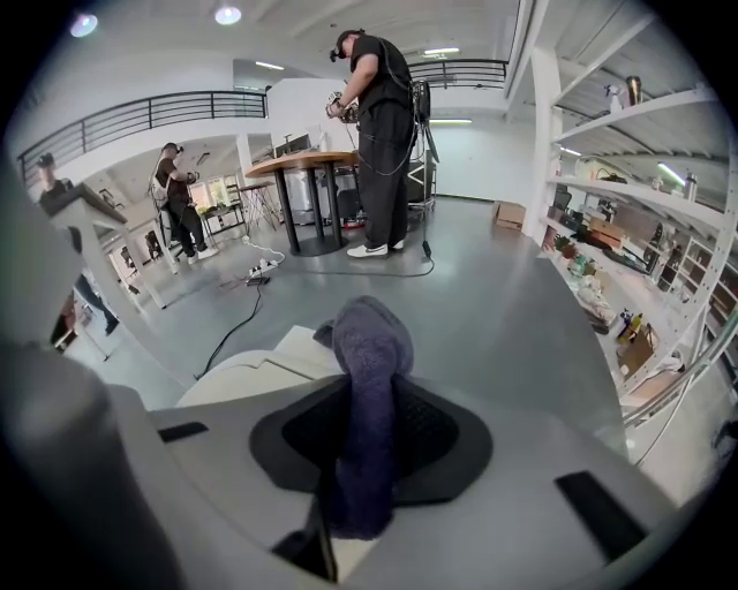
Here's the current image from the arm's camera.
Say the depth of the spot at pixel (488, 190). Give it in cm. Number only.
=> 393.7
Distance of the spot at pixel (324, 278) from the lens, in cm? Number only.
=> 108.4
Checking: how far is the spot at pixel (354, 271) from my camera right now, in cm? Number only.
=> 113.0
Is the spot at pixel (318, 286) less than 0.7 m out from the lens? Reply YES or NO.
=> NO.
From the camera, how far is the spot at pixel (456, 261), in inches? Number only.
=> 45.8
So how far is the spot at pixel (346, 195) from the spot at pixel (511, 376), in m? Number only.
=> 2.056
